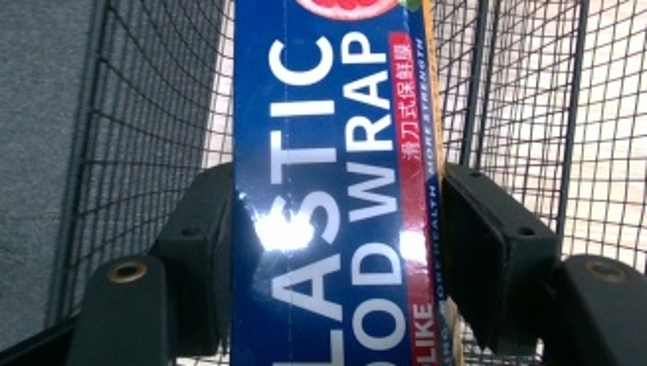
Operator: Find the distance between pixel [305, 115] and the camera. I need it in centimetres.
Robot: 8.9
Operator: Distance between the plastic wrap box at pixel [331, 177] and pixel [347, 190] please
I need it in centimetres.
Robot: 0.4
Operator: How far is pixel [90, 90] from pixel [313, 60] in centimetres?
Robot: 5.8
